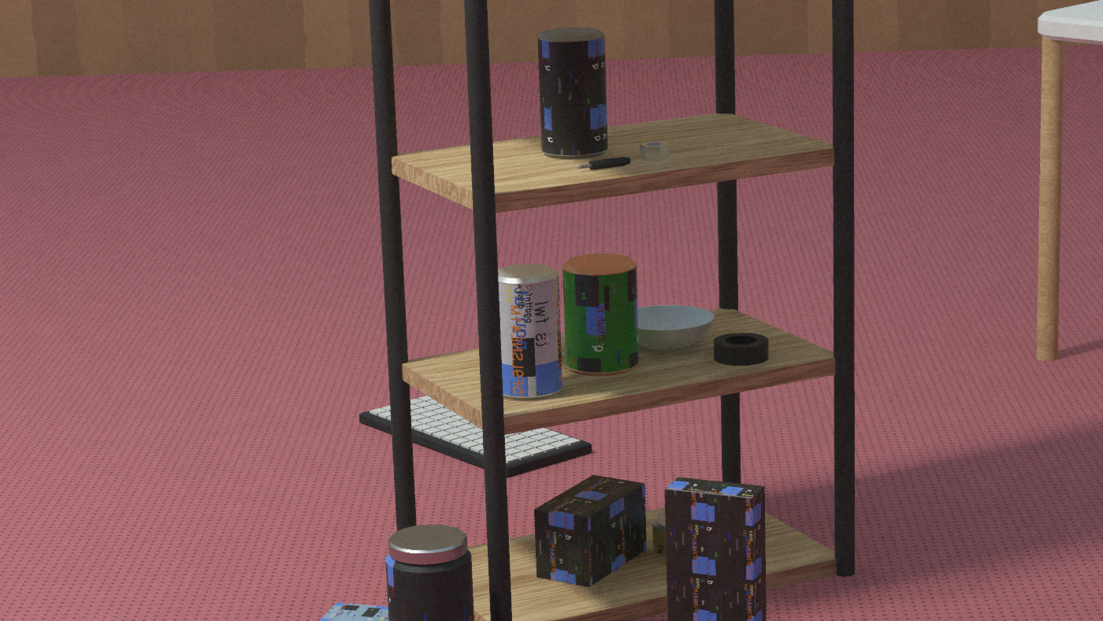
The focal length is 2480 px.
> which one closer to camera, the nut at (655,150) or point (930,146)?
the nut at (655,150)
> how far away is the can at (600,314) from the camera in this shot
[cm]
246 cm
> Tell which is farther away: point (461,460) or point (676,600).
point (461,460)
